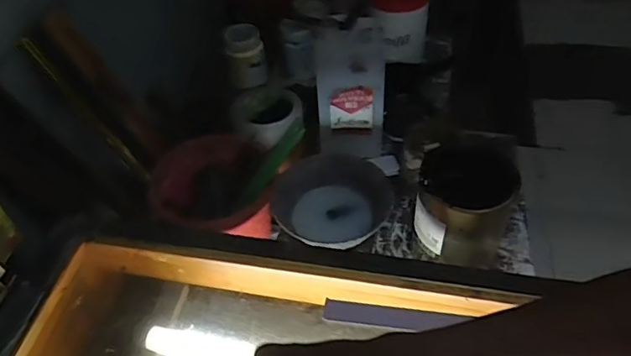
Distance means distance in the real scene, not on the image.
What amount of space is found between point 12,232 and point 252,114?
40.1 cm

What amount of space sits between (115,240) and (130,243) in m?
0.017

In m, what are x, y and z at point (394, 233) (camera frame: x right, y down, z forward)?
(0.108, 0.076, 0.743)

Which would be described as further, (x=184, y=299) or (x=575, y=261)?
(x=575, y=261)

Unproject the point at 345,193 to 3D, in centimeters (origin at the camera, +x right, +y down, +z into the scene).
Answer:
(4.2, 2.2, 76.8)

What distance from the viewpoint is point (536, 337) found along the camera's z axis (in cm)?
35.9

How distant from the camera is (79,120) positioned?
710mm

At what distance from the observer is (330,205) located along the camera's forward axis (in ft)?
2.491

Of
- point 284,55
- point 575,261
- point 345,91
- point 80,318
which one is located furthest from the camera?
point 575,261

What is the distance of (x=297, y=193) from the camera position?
0.757 metres

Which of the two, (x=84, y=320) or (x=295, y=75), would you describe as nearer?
(x=84, y=320)

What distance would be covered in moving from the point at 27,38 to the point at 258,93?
32.2cm

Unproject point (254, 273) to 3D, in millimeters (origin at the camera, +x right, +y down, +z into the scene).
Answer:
(-60, 94, 541)

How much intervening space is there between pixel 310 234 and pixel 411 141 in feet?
0.726

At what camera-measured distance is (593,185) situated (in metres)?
1.800

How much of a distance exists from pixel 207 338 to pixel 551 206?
1444 millimetres

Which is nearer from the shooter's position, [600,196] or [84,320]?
[84,320]

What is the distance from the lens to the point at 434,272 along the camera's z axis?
1.694 ft

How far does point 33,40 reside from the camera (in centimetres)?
64.3

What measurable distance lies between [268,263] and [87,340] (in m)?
0.247

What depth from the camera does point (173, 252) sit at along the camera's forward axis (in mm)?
556

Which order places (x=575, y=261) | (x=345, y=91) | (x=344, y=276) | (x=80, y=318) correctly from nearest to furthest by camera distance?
(x=344, y=276)
(x=80, y=318)
(x=345, y=91)
(x=575, y=261)

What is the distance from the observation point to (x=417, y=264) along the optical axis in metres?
0.522
